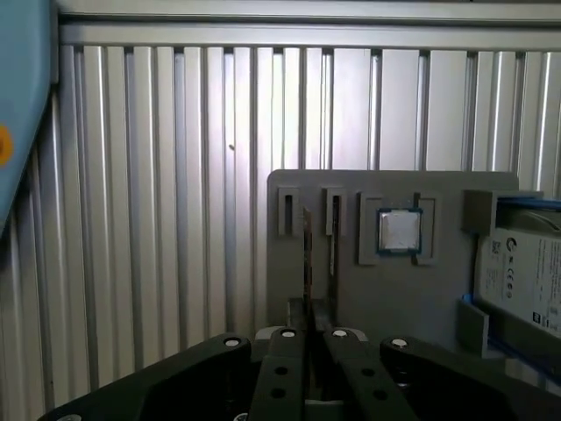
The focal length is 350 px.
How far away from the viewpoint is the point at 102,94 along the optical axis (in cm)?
27.5

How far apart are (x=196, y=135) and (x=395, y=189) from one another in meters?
0.166

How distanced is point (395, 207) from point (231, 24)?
0.197 m

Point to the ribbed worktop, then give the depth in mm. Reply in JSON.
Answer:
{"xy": [159, 220], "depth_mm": 286}

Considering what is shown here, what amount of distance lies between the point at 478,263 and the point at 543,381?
134 millimetres

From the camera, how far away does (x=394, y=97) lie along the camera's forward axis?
10.99 inches

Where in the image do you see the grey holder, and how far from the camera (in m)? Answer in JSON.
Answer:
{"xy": [368, 299], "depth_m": 0.286}

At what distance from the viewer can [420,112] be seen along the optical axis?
281 mm

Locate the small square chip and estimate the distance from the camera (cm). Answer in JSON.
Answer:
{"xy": [399, 230], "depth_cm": 27.0}

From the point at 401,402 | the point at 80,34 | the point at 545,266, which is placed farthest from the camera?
the point at 80,34

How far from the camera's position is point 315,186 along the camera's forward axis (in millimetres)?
277

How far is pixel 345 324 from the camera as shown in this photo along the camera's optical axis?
0.283 meters

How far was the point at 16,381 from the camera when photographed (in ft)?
0.971

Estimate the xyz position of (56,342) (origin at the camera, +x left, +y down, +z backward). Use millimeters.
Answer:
(192, 110, -293)

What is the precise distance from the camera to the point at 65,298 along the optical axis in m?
0.291

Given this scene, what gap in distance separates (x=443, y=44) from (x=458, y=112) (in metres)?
0.056

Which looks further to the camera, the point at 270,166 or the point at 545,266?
the point at 270,166

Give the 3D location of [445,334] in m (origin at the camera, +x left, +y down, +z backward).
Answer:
(-0.139, 0.101, -0.290)

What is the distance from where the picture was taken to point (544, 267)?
8.27 inches

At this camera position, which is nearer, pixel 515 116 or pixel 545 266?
pixel 545 266
